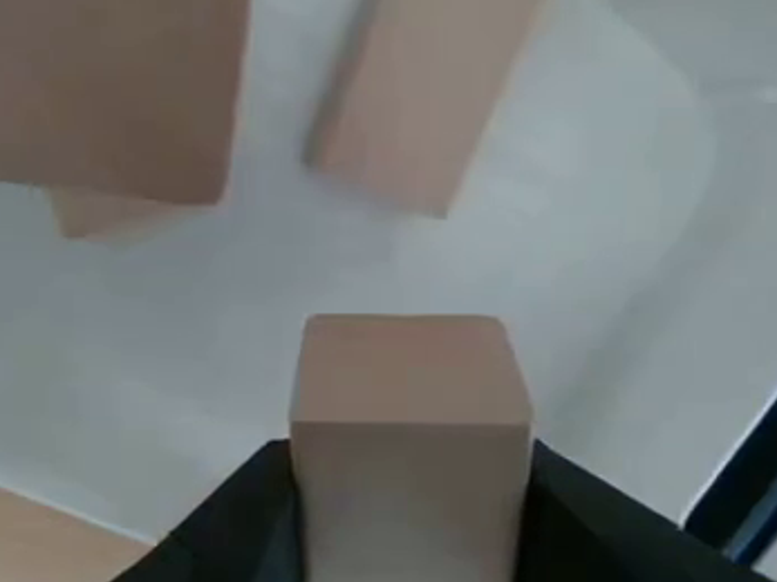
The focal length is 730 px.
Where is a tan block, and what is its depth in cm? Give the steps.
Pixel: (408, 453)
Endpoints: (291, 459), (528, 464)
Apparent size = sqrt((528 - 291)**2 + (464 - 459)**2) = 237 px
Real size ~ 2.9 cm
Distance from the camera = focal length * real size / apparent size = 730 * 2.9 / 237 = 8.9 cm
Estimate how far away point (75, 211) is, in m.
0.149
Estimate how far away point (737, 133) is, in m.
0.179
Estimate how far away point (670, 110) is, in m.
0.177
